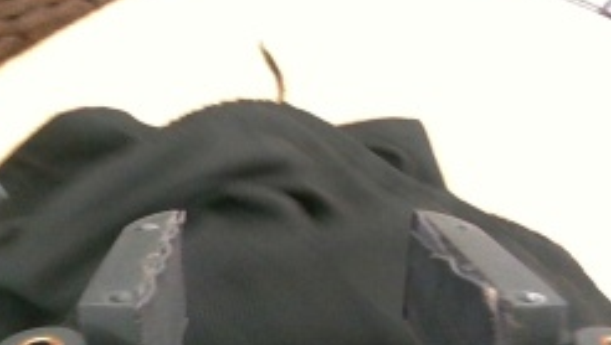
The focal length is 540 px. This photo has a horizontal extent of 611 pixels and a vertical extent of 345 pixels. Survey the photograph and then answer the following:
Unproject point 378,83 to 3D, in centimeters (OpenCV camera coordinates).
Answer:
(4.1, -5.1, 32.1)

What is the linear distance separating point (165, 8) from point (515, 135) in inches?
9.16

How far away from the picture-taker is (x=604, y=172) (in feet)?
0.927

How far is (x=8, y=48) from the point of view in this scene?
1.046 ft

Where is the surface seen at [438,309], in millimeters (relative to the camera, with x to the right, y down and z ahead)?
(22, 23, 91)

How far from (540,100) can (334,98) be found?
4.43 inches

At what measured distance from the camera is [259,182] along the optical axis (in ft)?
0.770

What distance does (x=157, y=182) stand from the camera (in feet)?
0.749

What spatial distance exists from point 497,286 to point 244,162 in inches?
6.70

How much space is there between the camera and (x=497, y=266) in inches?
3.26

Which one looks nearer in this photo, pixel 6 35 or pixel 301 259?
pixel 301 259

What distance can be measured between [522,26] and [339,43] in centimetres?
11.5

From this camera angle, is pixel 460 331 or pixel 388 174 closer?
pixel 460 331

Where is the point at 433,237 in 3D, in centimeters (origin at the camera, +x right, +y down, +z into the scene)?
(2.2, 1.2, 9.7)

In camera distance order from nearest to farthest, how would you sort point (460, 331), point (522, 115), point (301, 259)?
point (460, 331), point (301, 259), point (522, 115)

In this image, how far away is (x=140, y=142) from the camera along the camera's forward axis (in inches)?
9.60

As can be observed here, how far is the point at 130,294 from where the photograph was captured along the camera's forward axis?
0.071 meters

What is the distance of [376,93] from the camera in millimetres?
316

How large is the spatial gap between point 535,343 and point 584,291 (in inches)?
7.20

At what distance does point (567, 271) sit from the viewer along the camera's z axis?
238 mm

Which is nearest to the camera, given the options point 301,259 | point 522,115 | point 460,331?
point 460,331

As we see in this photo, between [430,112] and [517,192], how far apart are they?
0.210ft

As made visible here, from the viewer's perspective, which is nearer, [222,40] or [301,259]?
[301,259]
